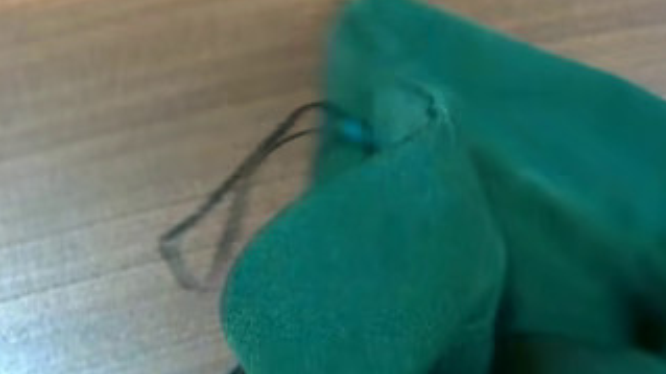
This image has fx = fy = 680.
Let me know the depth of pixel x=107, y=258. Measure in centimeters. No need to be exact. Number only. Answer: 34
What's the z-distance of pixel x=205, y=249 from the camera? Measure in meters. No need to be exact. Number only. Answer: 0.34
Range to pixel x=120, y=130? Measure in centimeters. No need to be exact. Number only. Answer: 36
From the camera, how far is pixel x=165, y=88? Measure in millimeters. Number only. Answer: 365
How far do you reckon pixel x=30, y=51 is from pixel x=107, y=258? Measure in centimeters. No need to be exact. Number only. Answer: 13
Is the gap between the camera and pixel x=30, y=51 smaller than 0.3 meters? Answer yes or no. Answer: No
